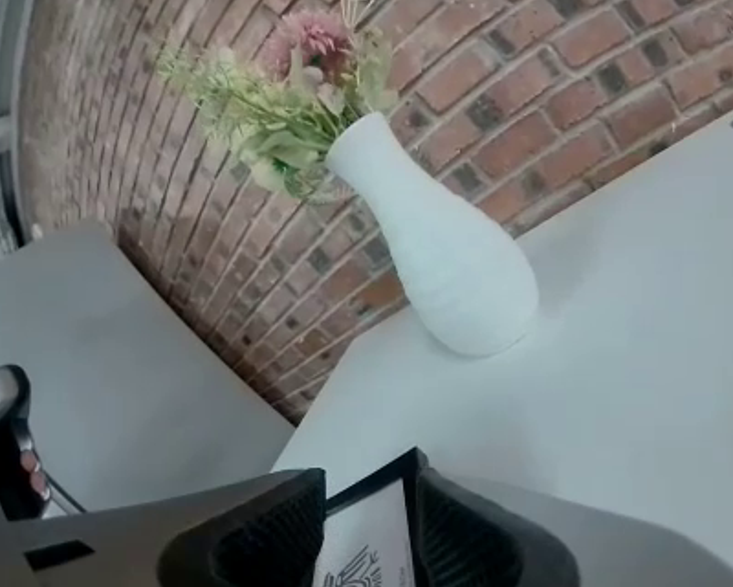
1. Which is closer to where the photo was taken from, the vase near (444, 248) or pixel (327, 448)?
The vase near (444, 248)
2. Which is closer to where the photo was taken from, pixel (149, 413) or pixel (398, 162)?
Pixel (398, 162)
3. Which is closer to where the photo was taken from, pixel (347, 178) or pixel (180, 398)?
Pixel (347, 178)
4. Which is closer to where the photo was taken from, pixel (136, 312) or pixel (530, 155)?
Pixel (530, 155)
